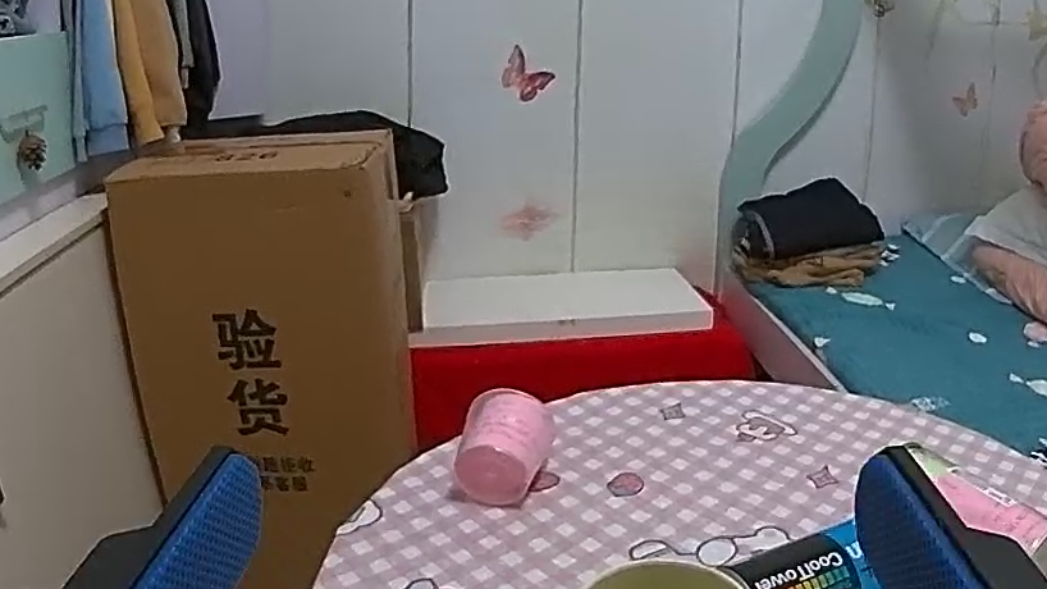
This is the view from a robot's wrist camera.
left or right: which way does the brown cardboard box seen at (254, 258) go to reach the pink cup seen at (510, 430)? right
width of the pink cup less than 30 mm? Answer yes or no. no
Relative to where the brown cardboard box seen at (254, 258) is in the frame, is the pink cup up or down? down
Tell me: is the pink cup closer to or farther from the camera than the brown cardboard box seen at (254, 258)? closer
